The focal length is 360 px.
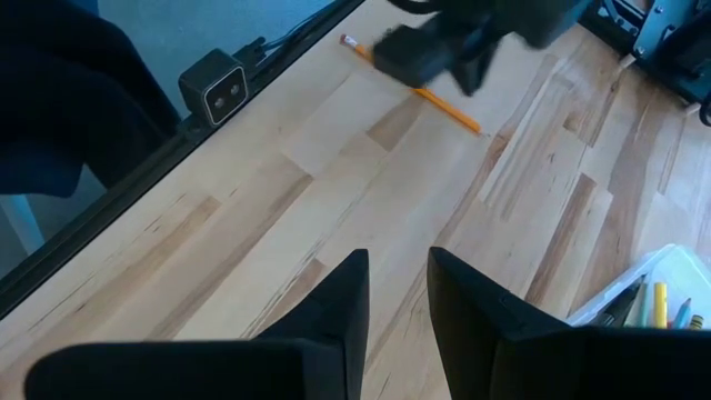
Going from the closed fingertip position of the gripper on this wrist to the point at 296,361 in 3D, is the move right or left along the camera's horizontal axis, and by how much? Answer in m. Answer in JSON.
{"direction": "left", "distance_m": 0.017}

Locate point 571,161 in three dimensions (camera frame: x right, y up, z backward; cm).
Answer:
(23.7, 4.5, -40.6)

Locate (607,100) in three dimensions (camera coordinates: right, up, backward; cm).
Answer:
(31.2, 12.9, -45.5)

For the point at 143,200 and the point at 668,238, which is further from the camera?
the point at 668,238

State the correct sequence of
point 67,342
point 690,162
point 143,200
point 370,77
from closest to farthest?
1. point 67,342
2. point 143,200
3. point 370,77
4. point 690,162

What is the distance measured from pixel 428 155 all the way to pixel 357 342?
0.307m

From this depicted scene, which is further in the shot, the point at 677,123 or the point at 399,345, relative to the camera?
the point at 677,123

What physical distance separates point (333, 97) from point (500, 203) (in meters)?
0.200

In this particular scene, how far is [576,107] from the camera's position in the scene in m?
0.438

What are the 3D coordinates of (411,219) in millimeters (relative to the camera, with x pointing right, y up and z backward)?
(45, -17, -334)

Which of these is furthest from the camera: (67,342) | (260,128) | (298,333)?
(260,128)

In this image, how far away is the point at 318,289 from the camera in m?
0.076

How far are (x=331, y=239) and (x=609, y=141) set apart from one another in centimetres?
36.2

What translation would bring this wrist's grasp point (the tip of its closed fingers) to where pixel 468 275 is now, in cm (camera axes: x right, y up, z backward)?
(1.4, 0.1, 2.5)

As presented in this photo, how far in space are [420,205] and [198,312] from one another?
20.9cm

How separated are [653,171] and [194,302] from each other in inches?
20.34

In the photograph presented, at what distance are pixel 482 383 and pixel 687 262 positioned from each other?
18.22 inches

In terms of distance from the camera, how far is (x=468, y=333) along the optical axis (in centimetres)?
7.1

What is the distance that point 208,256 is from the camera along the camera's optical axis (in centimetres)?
28.3

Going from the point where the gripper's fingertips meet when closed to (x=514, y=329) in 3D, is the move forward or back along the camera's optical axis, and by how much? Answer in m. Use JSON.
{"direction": "back", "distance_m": 0.050}

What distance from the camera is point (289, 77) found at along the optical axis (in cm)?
35.7

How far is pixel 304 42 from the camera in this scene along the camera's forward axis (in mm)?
375

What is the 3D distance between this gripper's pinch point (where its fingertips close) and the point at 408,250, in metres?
0.217

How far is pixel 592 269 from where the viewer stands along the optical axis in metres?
0.362

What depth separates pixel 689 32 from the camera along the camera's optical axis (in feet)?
1.496

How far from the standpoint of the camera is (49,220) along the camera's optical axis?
0.271 meters

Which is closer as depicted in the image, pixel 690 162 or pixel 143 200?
pixel 143 200
